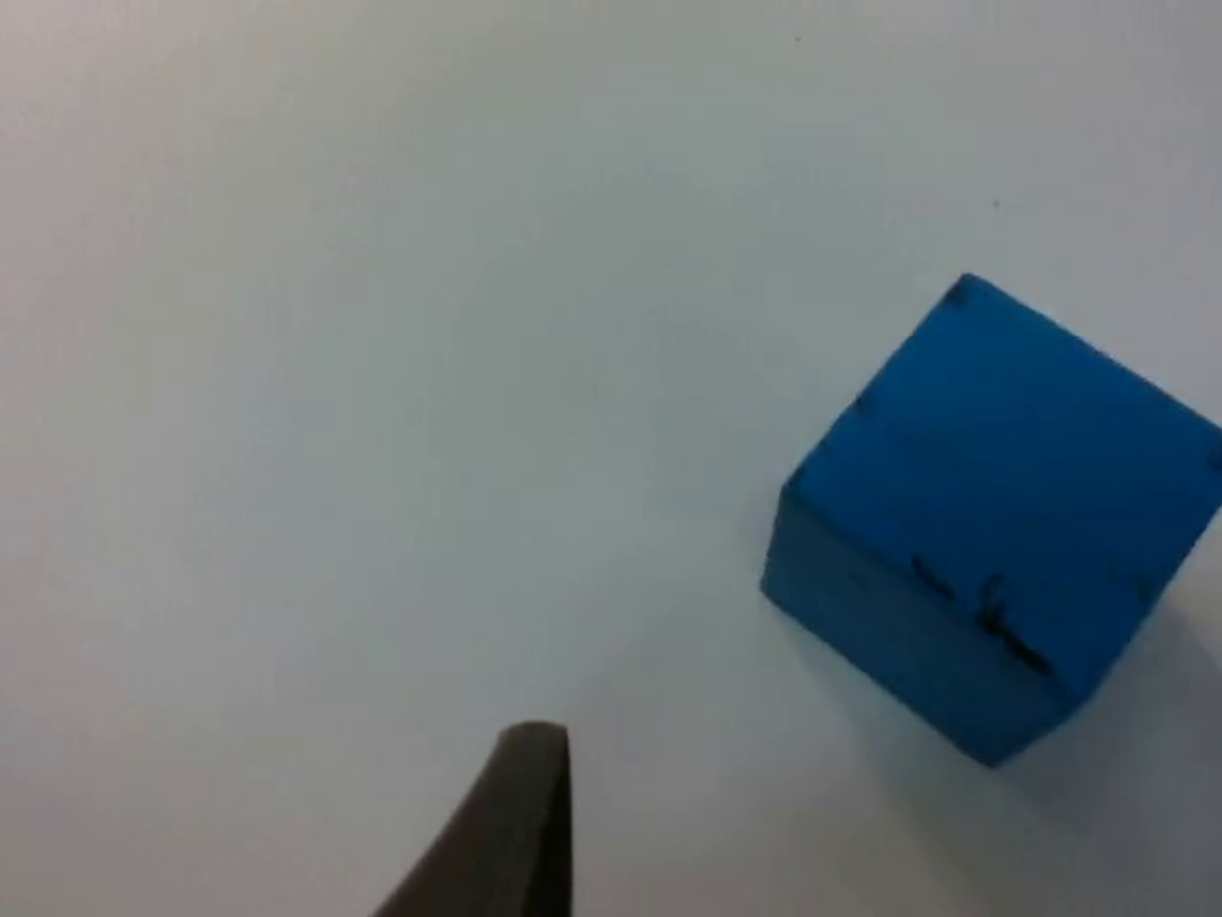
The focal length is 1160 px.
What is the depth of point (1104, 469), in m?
0.164
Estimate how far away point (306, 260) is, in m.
0.235
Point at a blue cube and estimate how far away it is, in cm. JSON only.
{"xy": [993, 518], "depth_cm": 16.1}
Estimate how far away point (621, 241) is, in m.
0.238
